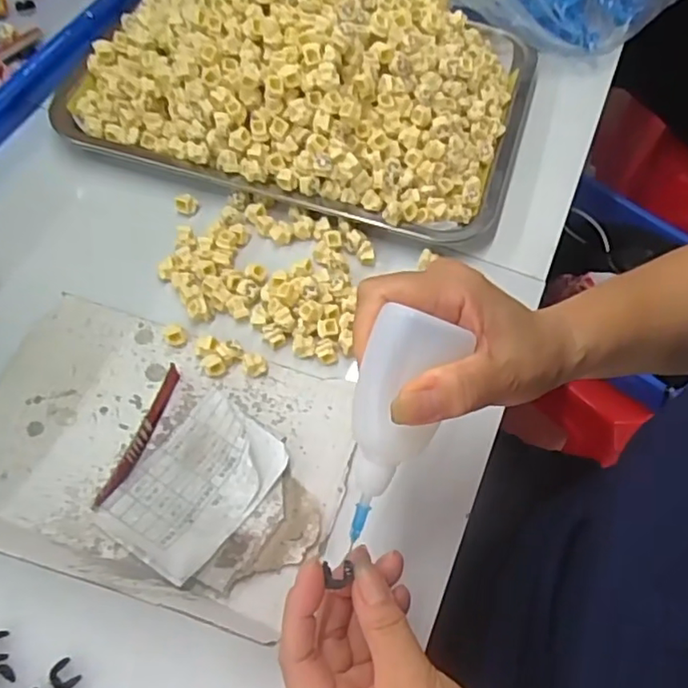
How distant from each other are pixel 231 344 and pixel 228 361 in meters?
0.012

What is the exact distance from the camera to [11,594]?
0.328 metres

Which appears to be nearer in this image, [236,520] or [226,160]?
[236,520]

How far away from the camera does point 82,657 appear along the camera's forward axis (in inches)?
12.24

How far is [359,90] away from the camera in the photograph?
466 millimetres

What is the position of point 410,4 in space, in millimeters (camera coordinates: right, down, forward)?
(56, -261, 513)

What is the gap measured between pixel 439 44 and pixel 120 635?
0.483 metres

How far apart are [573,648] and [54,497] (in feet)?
1.005

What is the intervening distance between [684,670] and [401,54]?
0.433 m

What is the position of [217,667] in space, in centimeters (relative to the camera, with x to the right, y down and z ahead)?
(-6.9, 17.9, 31.0)

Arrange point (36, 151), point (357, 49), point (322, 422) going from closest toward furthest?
point (322, 422), point (357, 49), point (36, 151)

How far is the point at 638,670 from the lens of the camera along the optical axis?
0.214 m

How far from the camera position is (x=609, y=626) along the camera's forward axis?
0.795 ft

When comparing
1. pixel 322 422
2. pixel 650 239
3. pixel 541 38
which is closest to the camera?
pixel 322 422

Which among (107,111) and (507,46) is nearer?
(107,111)

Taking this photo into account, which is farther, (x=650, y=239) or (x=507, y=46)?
(x=650, y=239)

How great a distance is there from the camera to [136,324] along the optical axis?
0.428 m

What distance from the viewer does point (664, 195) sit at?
40.12 inches

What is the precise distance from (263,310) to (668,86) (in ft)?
2.553

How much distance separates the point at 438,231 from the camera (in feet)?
1.500

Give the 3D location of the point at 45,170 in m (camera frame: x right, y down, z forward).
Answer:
(-0.222, -0.125, 0.496)

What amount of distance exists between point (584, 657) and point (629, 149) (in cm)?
128.9

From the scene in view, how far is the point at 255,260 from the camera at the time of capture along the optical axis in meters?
0.474
